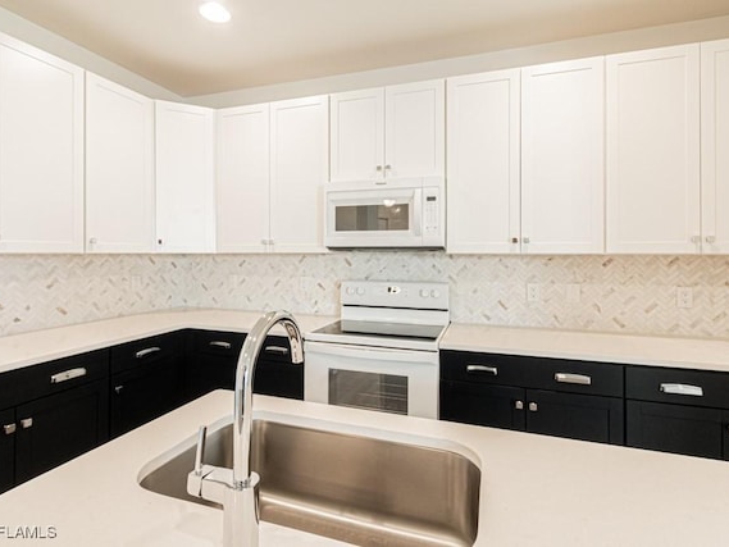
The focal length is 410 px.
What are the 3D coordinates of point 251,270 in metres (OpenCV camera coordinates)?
(-0.87, -0.02, 3.22)

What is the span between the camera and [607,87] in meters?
2.04

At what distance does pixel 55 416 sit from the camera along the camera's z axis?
6.28 ft

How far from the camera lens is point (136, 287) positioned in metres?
3.05

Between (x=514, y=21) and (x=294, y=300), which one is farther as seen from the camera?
(x=294, y=300)

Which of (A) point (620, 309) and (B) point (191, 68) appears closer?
(A) point (620, 309)

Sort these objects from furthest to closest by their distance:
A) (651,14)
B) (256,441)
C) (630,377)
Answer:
(651,14) → (630,377) → (256,441)

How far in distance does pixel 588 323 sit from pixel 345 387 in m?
1.48

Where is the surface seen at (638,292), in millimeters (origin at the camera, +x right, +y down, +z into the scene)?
(1568, 110, 2305)

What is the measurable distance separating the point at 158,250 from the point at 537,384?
7.91 ft

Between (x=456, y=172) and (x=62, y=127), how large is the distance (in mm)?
2093

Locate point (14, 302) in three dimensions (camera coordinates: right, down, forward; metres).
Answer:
(-1.89, 0.16, 2.29)

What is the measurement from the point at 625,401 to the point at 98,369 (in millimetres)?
2520

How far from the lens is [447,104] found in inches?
91.7

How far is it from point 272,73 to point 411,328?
201 centimetres

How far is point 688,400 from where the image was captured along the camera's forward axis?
1698 millimetres

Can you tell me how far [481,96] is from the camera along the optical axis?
226 cm

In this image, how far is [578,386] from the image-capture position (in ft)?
6.09

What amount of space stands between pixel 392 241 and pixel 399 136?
0.63 m

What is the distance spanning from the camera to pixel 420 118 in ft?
7.84

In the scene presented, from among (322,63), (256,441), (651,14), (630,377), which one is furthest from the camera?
(322,63)

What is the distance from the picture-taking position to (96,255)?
2.77 meters
